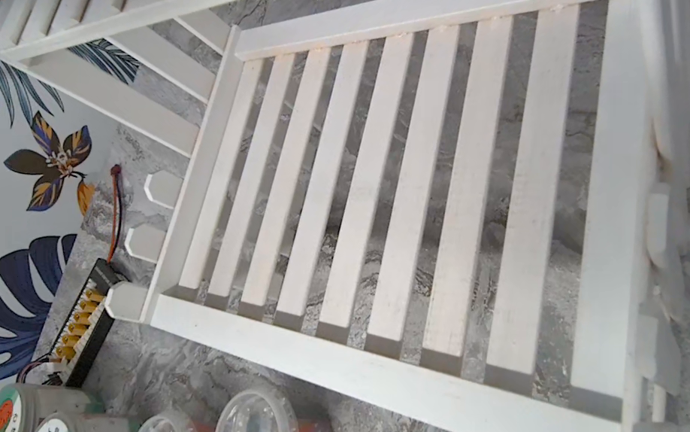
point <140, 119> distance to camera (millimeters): 329
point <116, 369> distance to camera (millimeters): 571
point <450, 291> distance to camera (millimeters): 234
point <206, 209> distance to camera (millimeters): 353
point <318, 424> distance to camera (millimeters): 393
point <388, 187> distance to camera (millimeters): 292
